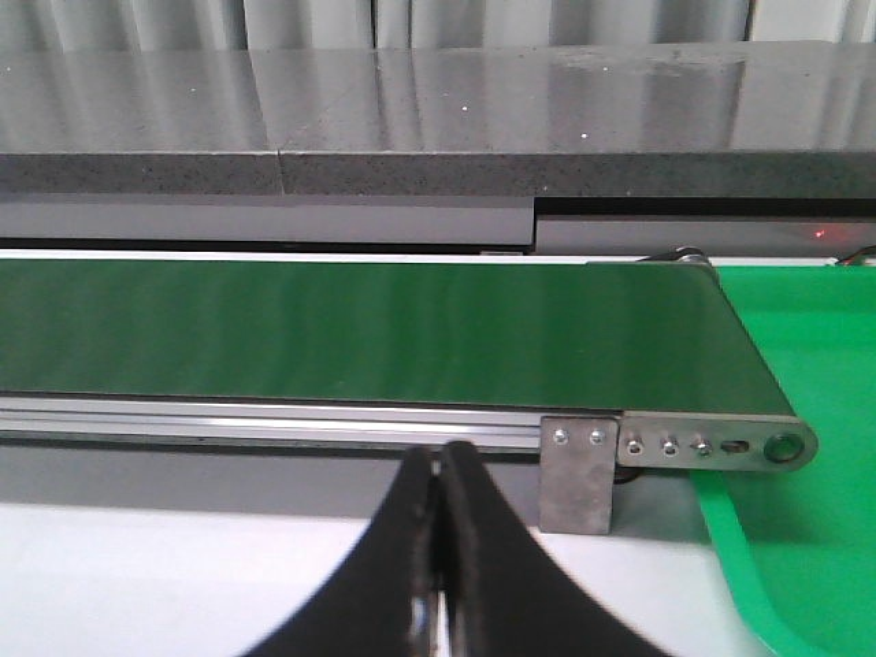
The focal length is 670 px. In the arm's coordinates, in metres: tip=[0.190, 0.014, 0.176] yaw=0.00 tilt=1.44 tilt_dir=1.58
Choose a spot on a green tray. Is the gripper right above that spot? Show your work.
Green tray: at (791, 534)
Spot straight below the gripper: below the image
Offset right in the image ≈ 0.158 m
Offset up in the image ≈ 0.149 m
Image right, in the arm's axes = (cos(yaw), sin(yaw)) = (cos(0.00), sin(0.00)) = (1.000, 0.000)
Image up, in the arm's axes = (-sin(yaw), cos(yaw)) = (0.000, 1.000)
Move = offset right × image right + offset up × image up = 0.158 × (1.000, 0.000) + 0.149 × (0.000, 1.000) = (0.158, 0.149) m
New position = tip + move = (0.190, 0.014) + (0.158, 0.149) = (0.348, 0.163) m
Length of the move = √(0.158² + 0.149²) = 0.217 m
Lined up (within 0.02 m)? 0.217 ≥ 0.02, so no
